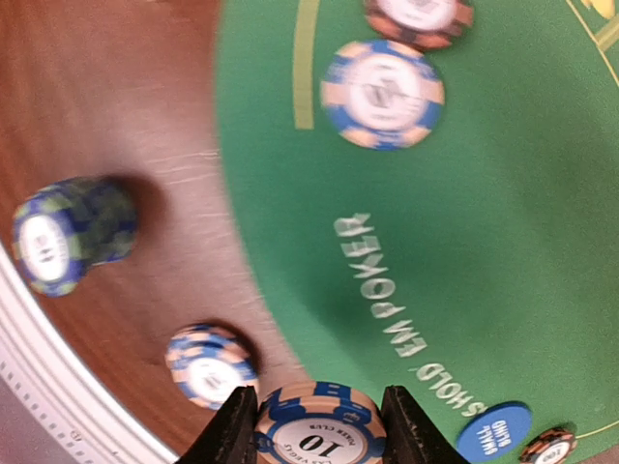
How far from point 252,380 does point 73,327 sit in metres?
0.121

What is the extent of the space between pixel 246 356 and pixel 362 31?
146 millimetres

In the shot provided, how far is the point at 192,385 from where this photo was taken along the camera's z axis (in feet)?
0.457

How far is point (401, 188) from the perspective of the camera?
12.4 centimetres

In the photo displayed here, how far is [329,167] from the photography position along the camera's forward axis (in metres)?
0.125

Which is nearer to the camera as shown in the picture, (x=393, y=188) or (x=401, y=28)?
(x=401, y=28)

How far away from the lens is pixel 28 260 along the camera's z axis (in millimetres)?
98

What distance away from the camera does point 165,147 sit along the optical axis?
0.129 metres

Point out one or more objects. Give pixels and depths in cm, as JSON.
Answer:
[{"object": "similar chip", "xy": [208, 365], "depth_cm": 13.6}, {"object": "blue-and-peach poker chip", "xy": [314, 441], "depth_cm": 7.4}]

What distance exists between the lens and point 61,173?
13.5cm

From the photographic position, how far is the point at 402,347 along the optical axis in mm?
140

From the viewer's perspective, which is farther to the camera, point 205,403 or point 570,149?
point 205,403

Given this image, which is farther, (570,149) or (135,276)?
(135,276)

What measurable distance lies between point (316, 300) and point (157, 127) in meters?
0.103

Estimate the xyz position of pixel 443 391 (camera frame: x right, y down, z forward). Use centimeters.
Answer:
(6.5, 8.2, 14.4)

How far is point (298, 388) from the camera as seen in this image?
82 millimetres

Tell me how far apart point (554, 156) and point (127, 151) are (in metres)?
0.192

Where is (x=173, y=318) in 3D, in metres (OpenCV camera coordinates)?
(-0.069, 0.044, 0.147)
